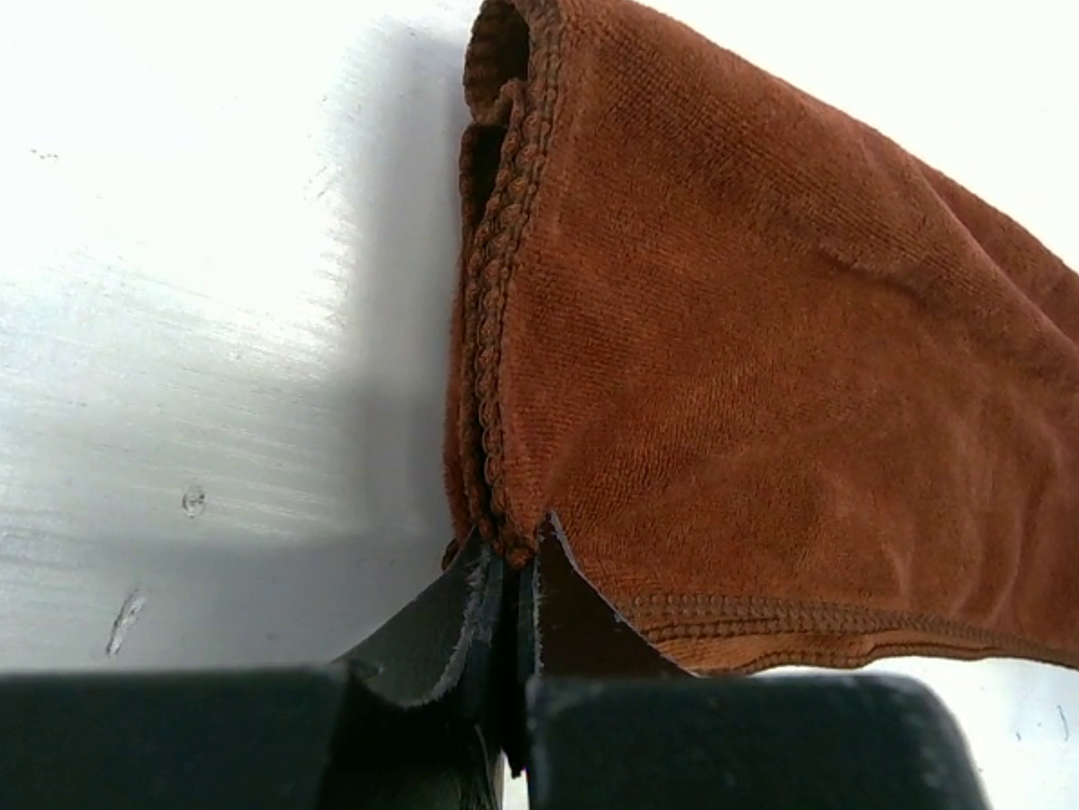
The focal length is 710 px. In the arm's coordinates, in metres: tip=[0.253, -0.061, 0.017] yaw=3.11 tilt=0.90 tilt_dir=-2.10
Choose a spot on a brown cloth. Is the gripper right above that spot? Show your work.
Brown cloth: at (814, 405)
Spot straight below the gripper: (501, 507)
Error right in the picture: about 0.086 m
Error up in the picture: about 0.021 m
Picture right, in the arm's axes = (cos(yaw), sin(yaw)) = (cos(3.11), sin(3.11)) = (-1.000, 0.032)
Picture up, in the arm's axes = (-sin(yaw), cos(yaw)) = (-0.032, -1.000)
Move = error right * picture right + error up * picture up = 0.086 * (-1.000, 0.032) + 0.021 * (-0.032, -1.000) = (-0.087, -0.018) m
Goal = tip + move = (0.253, -0.061) + (-0.087, -0.018) = (0.166, -0.079) m
Length of the move = sqrt((-0.087)^2 + (-0.018)^2) = 0.089 m
Lined up (within 0.02 m)? 0.089 >= 0.02, so no
